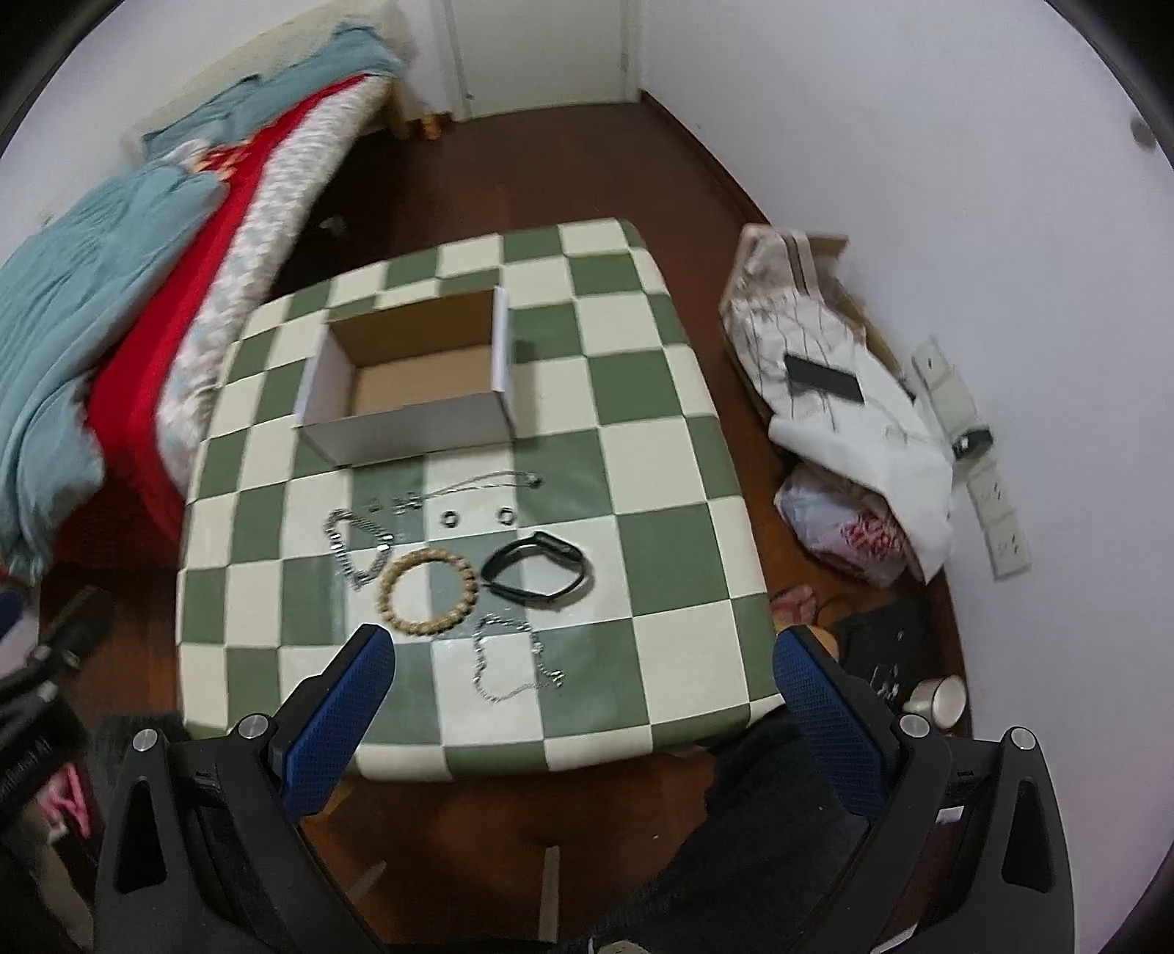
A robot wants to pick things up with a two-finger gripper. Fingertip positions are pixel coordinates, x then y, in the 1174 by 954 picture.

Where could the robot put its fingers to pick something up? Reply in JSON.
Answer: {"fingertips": [[473, 357], [539, 356]]}

